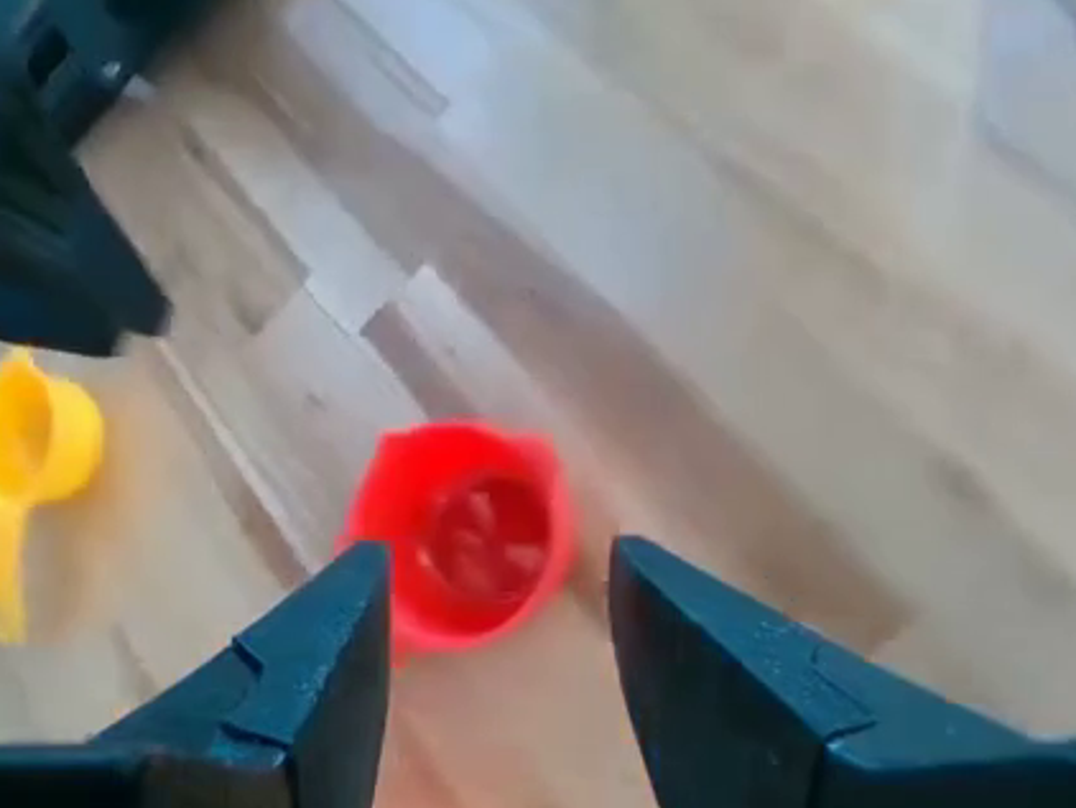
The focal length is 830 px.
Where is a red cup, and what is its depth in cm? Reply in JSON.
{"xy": [462, 503], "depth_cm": 33.9}
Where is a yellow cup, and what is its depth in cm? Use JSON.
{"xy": [26, 429], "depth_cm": 42.8}
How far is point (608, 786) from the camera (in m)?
0.31
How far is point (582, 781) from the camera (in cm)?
31.1
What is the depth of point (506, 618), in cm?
32.6
